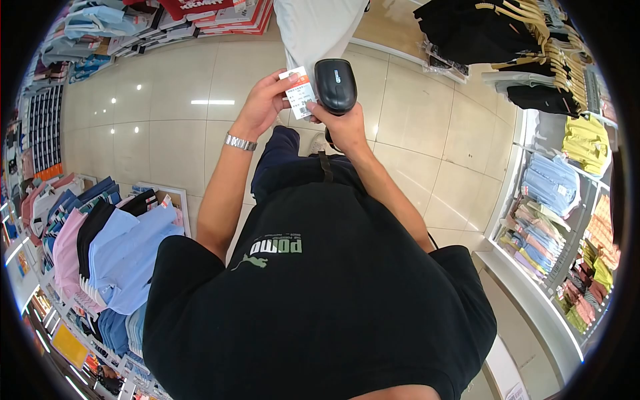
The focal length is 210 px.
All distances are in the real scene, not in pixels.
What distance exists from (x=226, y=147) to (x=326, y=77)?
209mm

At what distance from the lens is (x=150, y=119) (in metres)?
1.102

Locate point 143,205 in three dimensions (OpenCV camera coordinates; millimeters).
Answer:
(-952, 36, 850)

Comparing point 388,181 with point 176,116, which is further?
point 176,116

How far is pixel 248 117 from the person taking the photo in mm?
303

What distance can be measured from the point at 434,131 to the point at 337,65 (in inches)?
50.51

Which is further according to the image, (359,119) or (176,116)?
(176,116)

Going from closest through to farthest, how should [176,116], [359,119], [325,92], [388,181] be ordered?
1. [325,92]
2. [359,119]
3. [388,181]
4. [176,116]

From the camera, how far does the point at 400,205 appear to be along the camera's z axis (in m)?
0.369

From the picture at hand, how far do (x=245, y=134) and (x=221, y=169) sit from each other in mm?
76

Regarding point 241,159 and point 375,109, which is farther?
point 375,109

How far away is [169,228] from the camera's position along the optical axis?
1.054m

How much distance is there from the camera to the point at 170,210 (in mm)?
1022

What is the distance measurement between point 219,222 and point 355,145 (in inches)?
10.93

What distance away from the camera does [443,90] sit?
3.612 feet

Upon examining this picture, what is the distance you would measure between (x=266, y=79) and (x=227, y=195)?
0.723 feet

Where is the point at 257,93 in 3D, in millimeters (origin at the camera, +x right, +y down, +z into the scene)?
(-89, -168, 288)

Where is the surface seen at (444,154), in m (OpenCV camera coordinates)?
(0.989, -0.334, 1.290)

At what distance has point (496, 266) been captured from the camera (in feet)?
4.086

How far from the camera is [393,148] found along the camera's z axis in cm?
128.1

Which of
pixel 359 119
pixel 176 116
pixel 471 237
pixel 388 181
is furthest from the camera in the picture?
pixel 471 237

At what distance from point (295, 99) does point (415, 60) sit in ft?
3.958

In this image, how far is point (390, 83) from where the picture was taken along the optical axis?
1123mm
